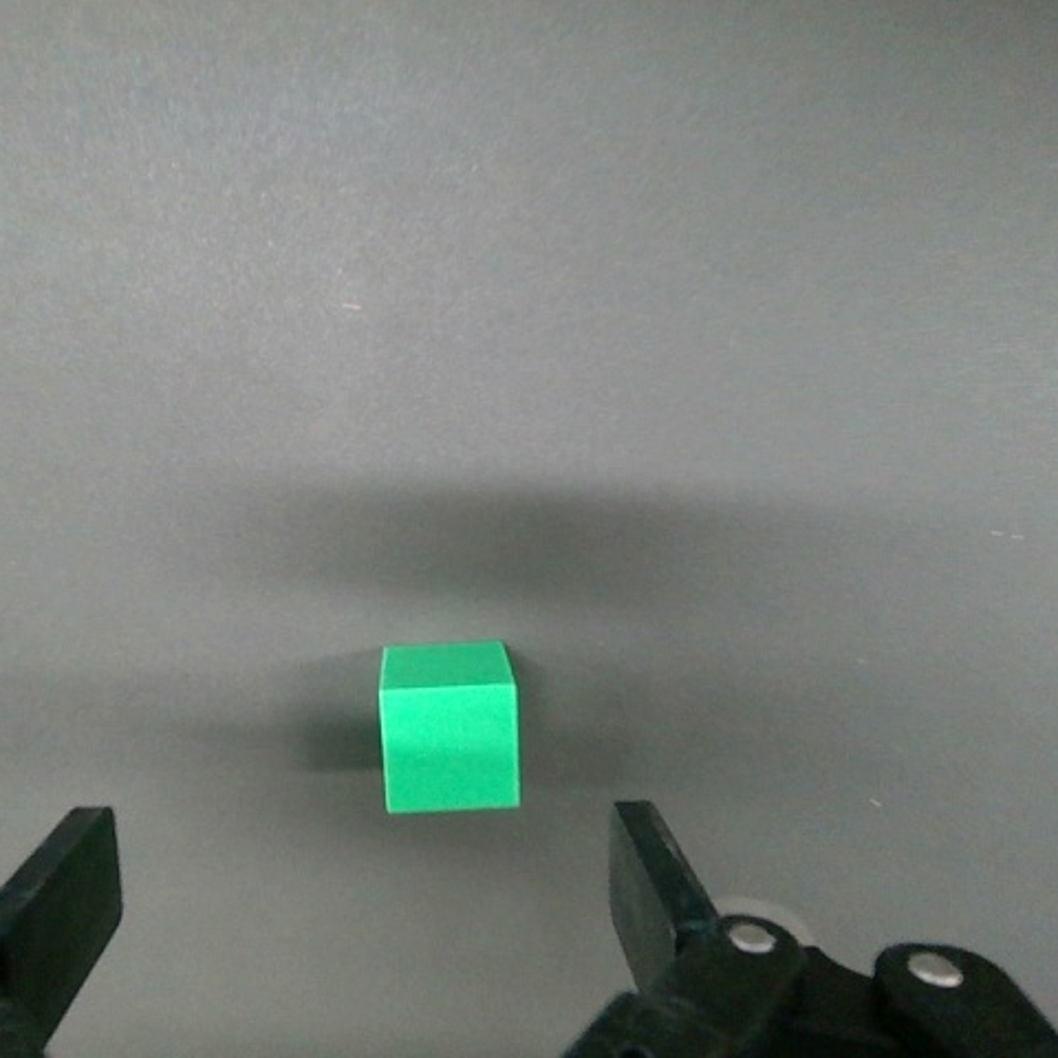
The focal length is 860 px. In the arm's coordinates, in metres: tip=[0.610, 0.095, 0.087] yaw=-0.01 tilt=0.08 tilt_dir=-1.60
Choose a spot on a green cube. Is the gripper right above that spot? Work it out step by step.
Green cube: at (450, 693)
Spot straight below the gripper: (381, 746)
Error right in the picture ~ 0.018 m
Error up in the picture ~ 0.014 m
Picture right, in the arm's axes = (cos(yaw), sin(yaw)) = (cos(-0.01), sin(-0.01)) = (1.000, -0.010)
Picture up, in the arm's axes = (-sin(yaw), cos(yaw)) = (0.010, 1.000)
Move = error right * picture right + error up * picture up = 0.018 * (1.000, -0.010) + 0.014 * (0.010, 1.000) = (0.018, 0.014) m
Goal = tip + move = (0.610, 0.095) + (0.018, 0.014) = (0.628, 0.109) m
Distance to move = sqrt(0.018**2 + 0.014**2) = 0.023 m
Lined up (within 0.02 m)? 0.023 >= 0.02, so no
